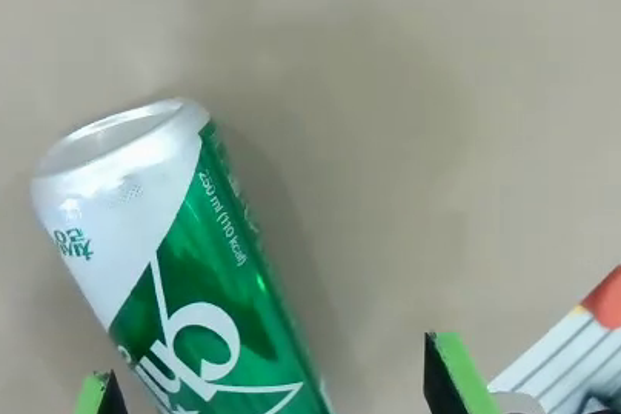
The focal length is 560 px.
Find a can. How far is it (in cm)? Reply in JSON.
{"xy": [200, 314], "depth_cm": 13.4}
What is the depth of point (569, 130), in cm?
19.2
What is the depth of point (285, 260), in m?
0.19
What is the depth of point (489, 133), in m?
0.19
